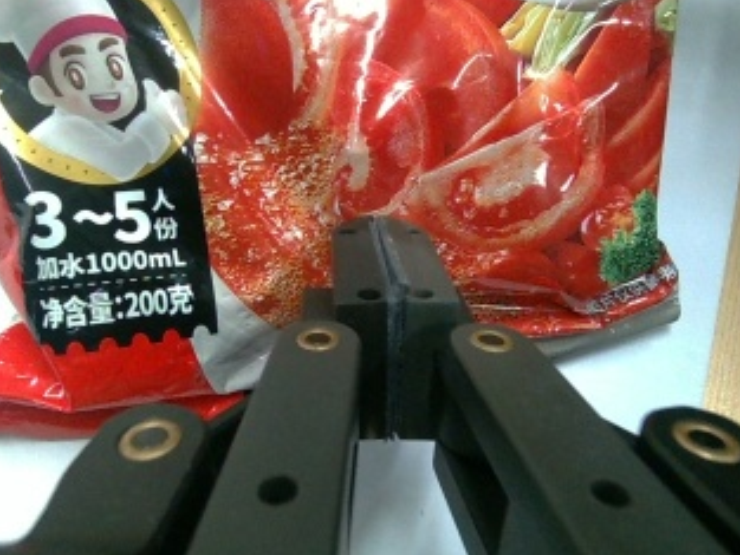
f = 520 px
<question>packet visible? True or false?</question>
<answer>true</answer>
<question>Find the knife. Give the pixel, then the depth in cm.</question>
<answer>not in frame</answer>
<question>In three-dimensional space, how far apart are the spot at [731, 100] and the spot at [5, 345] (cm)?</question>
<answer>23.6</answer>
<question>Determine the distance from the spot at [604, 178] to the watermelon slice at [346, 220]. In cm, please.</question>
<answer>not visible</answer>
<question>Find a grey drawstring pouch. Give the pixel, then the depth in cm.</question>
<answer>not in the image</answer>
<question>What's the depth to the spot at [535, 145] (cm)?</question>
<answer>11.5</answer>
